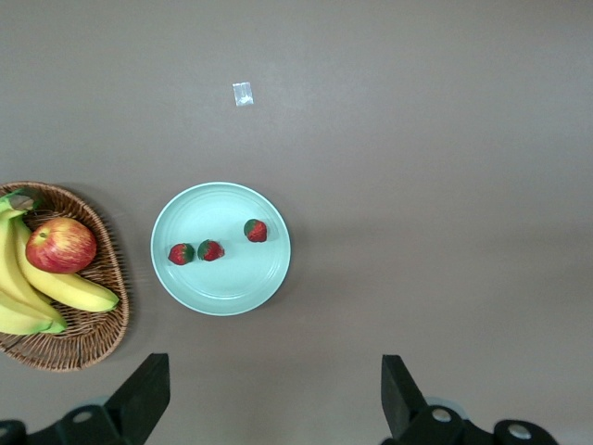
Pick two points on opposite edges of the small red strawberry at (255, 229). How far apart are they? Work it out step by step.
Real size ~ 3.3 cm
Opposite edges: (255, 219), (255, 242)
Size in pixels = 242 - 219 = 23 px
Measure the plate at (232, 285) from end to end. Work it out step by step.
Real size ~ 19.8 cm
Opposite edges: (151, 248), (290, 248)
Size in pixels = 290 - 151 = 139 px
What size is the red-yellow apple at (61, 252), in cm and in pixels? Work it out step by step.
Real size ~ 7.2 cm
Opposite edges: (61, 217), (61, 273)
Size in pixels = 273 - 217 = 56 px
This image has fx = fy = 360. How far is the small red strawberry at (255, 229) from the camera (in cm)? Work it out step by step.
Depth = focal length * real size / size in pixels = 360 * 3.3 / 23 = 51.7 cm
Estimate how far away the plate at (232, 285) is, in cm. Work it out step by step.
Depth = focal length * real size / size in pixels = 360 * 19.8 / 139 = 51.3 cm
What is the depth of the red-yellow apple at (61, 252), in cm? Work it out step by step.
Depth = focal length * real size / size in pixels = 360 * 7.2 / 56 = 46.3 cm
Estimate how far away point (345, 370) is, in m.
0.585
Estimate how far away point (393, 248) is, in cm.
55.2
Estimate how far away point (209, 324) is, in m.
0.559
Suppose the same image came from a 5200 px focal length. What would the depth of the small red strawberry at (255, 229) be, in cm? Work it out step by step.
Depth = focal length * real size / size in pixels = 5200 * 3.3 / 23 = 746.1 cm
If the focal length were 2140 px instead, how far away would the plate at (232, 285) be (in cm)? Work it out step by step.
Depth = focal length * real size / size in pixels = 2140 * 19.8 / 139 = 304.8 cm
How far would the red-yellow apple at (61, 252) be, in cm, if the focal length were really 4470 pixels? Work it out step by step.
Depth = focal length * real size / size in pixels = 4470 * 7.2 / 56 = 574.7 cm
